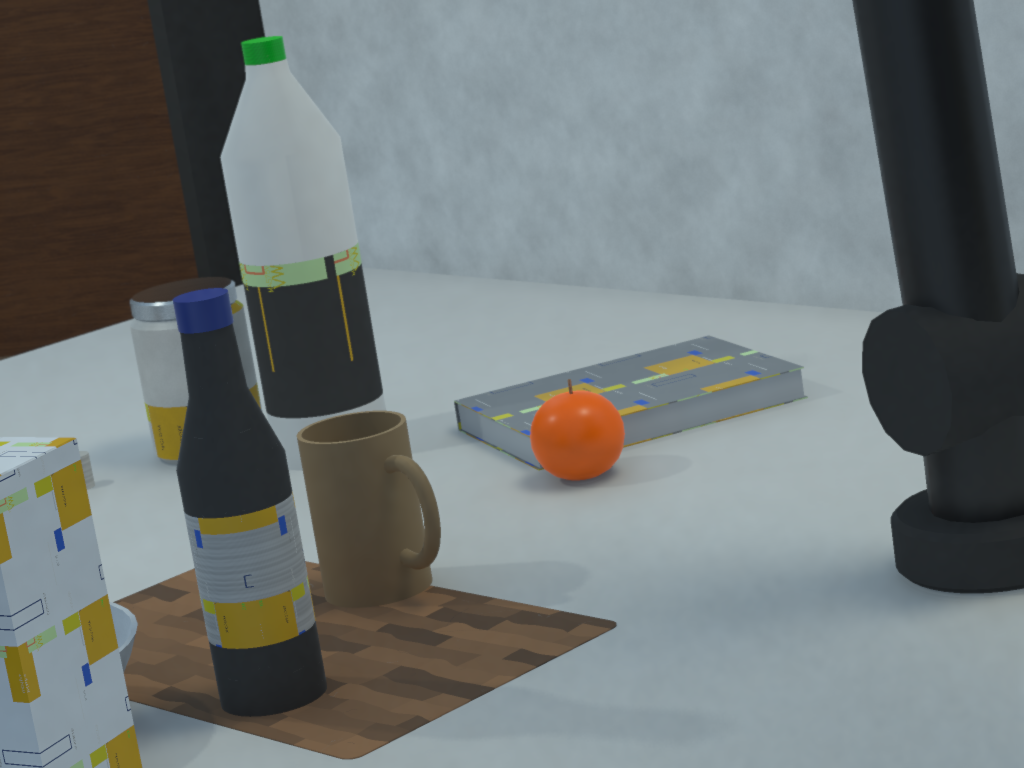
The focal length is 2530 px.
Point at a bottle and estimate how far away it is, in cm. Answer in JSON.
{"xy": [298, 252], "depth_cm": 180.7}
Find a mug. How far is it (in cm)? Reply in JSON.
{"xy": [369, 509], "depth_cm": 151.7}
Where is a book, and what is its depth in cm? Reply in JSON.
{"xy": [642, 393], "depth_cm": 182.8}
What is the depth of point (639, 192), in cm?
222.4
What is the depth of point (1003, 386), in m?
1.380
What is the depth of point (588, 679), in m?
1.364
